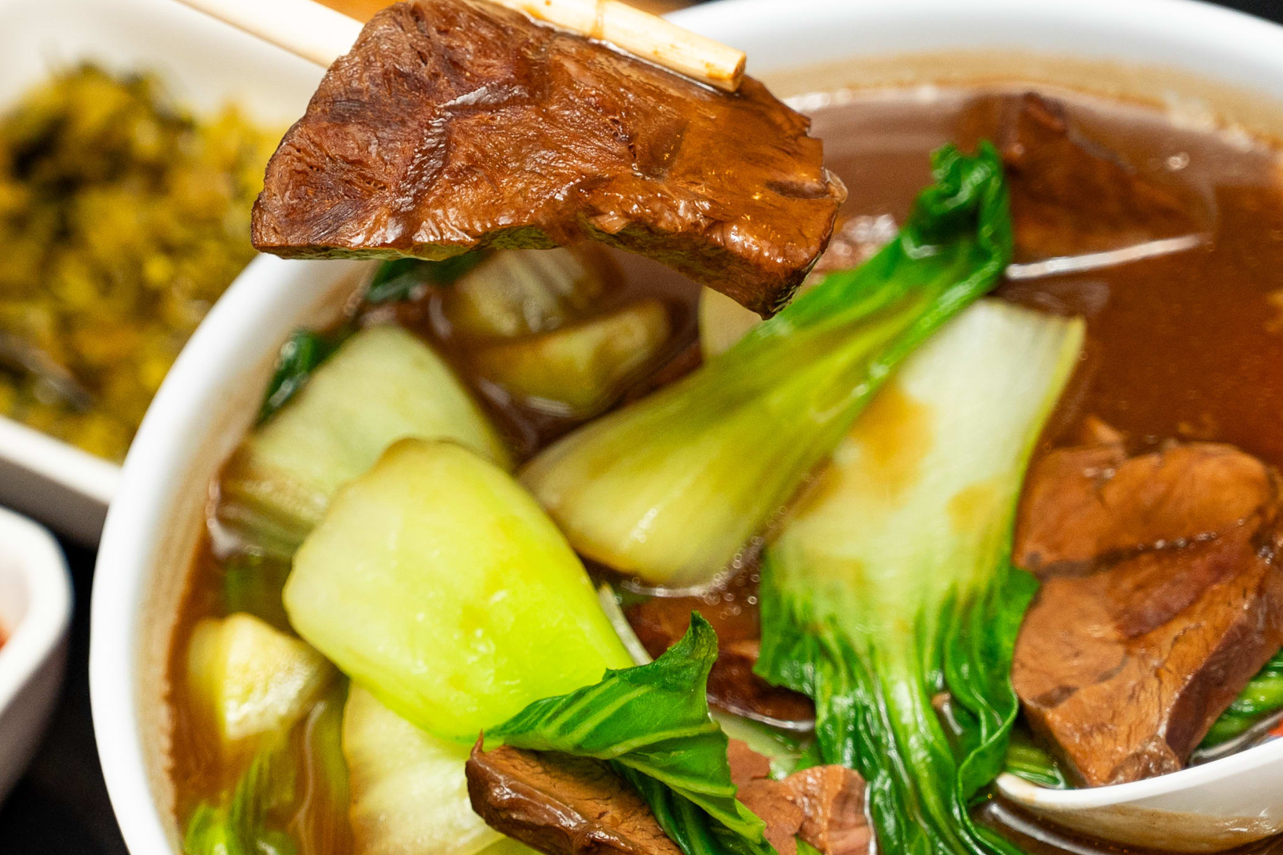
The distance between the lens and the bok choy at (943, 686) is 13.7 inches.
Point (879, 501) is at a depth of 14.1 inches.
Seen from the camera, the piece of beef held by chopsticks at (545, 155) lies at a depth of 12.5 inches.
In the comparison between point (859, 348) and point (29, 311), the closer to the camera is point (859, 348).
